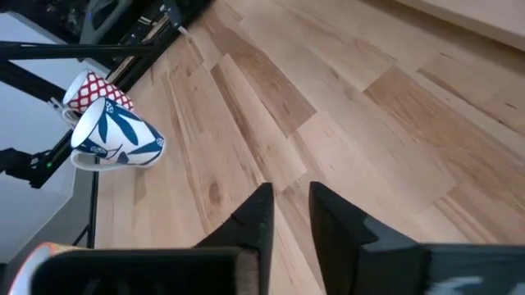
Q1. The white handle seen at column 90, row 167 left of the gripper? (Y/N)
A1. Y

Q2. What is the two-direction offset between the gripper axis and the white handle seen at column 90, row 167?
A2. 27.7 cm to the left, then 11.1 cm down

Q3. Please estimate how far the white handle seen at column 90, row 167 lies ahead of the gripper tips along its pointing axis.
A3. 26.5 cm

